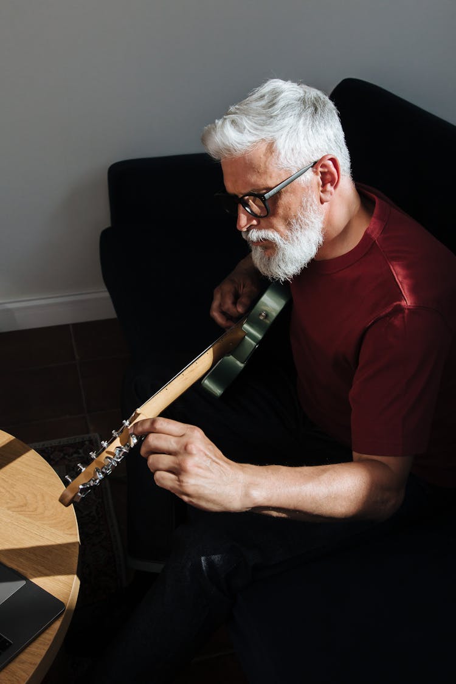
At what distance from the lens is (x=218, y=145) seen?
1.24m

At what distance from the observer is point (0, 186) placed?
215 cm

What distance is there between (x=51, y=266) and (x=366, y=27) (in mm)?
1321

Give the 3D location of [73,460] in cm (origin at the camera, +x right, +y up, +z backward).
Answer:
(-45, -34, -194)

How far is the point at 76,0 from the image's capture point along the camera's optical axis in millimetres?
1894

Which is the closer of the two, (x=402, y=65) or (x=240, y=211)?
(x=240, y=211)

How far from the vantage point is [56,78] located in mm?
2002

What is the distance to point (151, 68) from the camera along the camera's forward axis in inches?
80.9

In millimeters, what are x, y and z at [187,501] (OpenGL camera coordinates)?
(-69, -271, -1140)

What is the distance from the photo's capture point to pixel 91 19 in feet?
6.33

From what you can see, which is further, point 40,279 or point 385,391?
point 40,279

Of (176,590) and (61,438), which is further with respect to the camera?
(61,438)

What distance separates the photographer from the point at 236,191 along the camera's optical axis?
1.29 meters

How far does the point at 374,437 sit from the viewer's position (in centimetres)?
117

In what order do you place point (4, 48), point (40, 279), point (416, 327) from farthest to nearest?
point (40, 279) → point (4, 48) → point (416, 327)

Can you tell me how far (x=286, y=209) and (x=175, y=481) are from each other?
0.54 metres

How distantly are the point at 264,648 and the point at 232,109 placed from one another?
98 cm

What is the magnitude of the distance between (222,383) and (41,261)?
109cm

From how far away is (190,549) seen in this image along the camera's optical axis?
1256 mm

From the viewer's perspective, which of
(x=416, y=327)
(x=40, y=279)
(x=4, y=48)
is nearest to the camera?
(x=416, y=327)

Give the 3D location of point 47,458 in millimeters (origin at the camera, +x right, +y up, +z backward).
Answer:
(-524, -338, -1949)

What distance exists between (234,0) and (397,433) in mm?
1473

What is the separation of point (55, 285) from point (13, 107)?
64 cm
